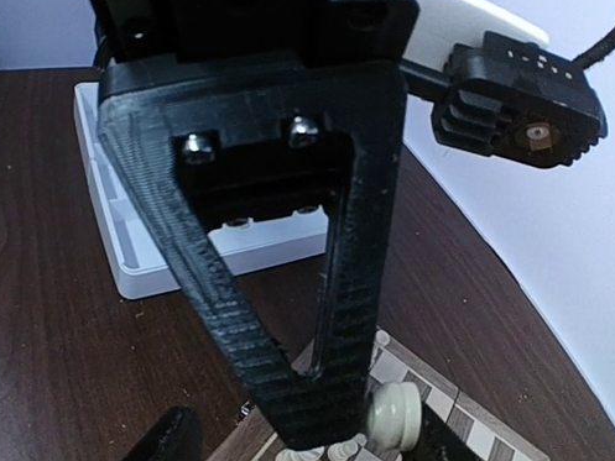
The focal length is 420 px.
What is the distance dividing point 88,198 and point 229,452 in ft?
0.90

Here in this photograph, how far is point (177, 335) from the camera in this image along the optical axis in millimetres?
330

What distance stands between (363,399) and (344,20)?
0.244 feet

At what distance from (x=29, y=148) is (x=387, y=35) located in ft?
1.46

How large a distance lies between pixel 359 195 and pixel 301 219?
39.7 centimetres

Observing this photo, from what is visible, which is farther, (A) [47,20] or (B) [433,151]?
(B) [433,151]

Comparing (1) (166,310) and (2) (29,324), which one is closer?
(2) (29,324)

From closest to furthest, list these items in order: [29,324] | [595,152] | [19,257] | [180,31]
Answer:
[180,31] → [29,324] → [19,257] → [595,152]

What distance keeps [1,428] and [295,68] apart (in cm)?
30.6

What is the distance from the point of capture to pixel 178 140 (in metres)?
0.08

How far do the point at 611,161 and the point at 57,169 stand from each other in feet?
2.23

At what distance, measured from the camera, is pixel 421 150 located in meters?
0.71

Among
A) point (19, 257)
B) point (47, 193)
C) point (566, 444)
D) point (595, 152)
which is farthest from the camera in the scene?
point (595, 152)

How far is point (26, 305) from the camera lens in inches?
11.17

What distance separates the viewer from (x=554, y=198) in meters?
0.54

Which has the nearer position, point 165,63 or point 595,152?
point 165,63

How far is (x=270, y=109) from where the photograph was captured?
79 mm

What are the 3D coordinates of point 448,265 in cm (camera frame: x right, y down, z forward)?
(18.6, 4.7, 53.3)

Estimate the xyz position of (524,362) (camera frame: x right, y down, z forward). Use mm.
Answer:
(273, 170, 466)

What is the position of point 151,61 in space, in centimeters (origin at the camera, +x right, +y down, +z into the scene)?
(-3.2, -3.5, 7.7)

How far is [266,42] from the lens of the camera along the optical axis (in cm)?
7.9

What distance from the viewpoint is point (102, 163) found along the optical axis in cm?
40.1

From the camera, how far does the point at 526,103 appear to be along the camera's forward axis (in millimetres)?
102
